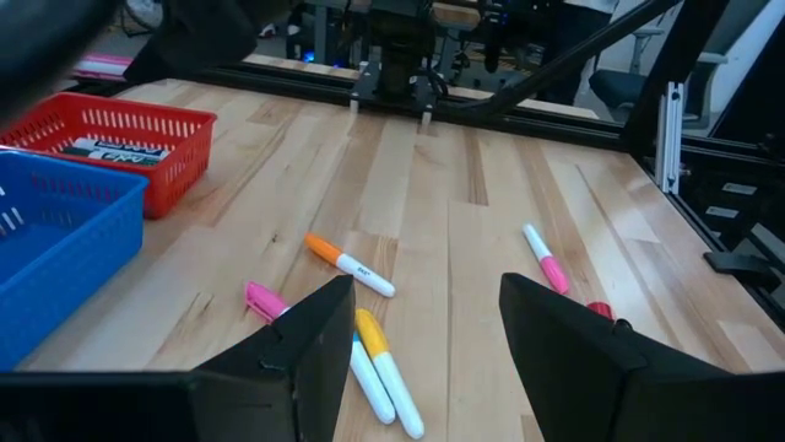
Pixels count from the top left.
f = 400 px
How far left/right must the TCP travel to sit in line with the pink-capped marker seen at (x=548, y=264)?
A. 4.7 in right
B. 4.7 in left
A.
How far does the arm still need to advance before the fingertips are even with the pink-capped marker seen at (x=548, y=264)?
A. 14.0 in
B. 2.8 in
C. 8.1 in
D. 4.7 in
C.
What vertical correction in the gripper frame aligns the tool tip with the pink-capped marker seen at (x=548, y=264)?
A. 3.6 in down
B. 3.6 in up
A.
